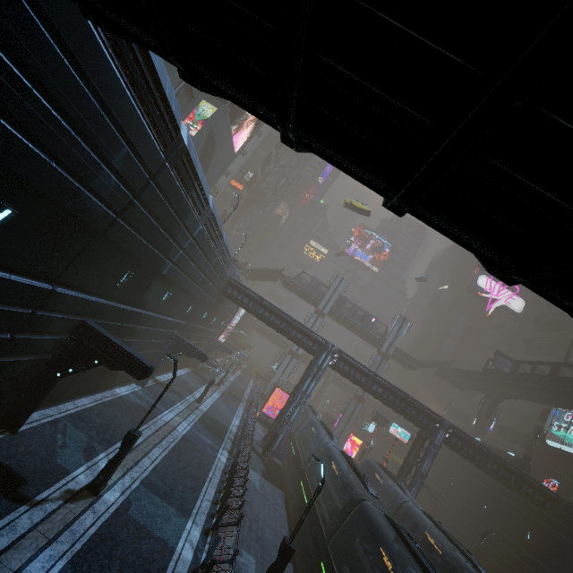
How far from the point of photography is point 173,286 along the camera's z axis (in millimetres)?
19016

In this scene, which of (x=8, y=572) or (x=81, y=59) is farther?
(x=8, y=572)

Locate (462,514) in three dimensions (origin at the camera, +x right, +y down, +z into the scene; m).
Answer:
(22.03, 28.53, 35.88)

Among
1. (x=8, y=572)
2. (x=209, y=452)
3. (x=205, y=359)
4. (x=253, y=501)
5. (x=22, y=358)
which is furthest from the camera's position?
(x=205, y=359)

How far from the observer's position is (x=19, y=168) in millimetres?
6664

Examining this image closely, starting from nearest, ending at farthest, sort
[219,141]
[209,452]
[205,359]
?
[209,452] → [205,359] → [219,141]

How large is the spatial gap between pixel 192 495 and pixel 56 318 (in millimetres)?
10941

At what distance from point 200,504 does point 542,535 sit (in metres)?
34.5

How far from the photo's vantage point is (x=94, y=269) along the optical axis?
1125cm

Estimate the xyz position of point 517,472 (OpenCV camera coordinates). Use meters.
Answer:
(22.88, 18.37, 28.33)

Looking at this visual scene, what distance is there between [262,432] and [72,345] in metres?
25.9

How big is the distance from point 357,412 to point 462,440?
2371 cm

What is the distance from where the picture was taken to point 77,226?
30.6ft

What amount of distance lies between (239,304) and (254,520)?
18.5 metres

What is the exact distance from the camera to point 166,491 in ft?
45.1

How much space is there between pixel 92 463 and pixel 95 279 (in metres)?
8.02

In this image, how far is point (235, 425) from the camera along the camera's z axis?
94.6 feet

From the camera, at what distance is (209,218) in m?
18.5

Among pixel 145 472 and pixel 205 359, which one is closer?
pixel 145 472

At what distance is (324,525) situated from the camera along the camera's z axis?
1633cm

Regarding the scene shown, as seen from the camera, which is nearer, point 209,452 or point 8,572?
point 8,572

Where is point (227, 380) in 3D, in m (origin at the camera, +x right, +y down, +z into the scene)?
(-9.86, 15.73, 48.16)

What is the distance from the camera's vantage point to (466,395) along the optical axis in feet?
232
